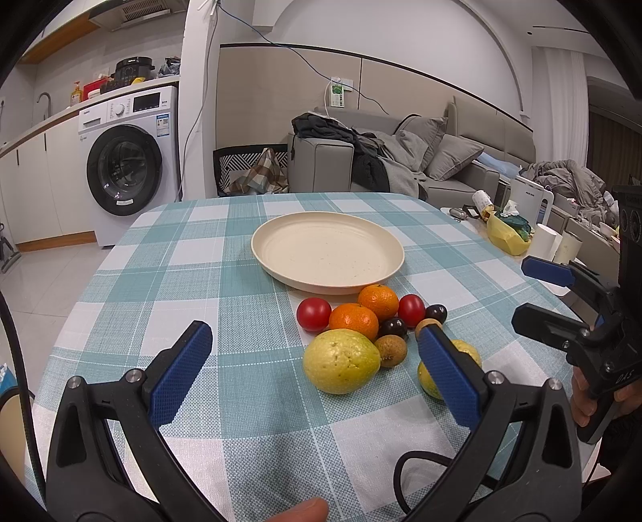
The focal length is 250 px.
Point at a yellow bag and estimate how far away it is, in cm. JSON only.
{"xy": [502, 236], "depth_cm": 70.1}
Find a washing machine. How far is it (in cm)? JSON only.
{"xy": [128, 135], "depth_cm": 98.6}
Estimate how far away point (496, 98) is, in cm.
212.5
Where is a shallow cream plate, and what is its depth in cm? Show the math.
Location: (317, 252)
Edges: (251, 248), (404, 258)
Span in pixels = sqrt((404 - 251)^2 + (258 - 248)^2) = 153 px
Real span: about 19.1 cm
Distance = focal length * real span / span in pixels = 250 * 19.1 / 153 = 31.2 cm
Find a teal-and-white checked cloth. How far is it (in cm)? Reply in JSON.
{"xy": [261, 441], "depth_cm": 12.3}
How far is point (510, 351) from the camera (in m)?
0.19
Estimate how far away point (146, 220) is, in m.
0.40
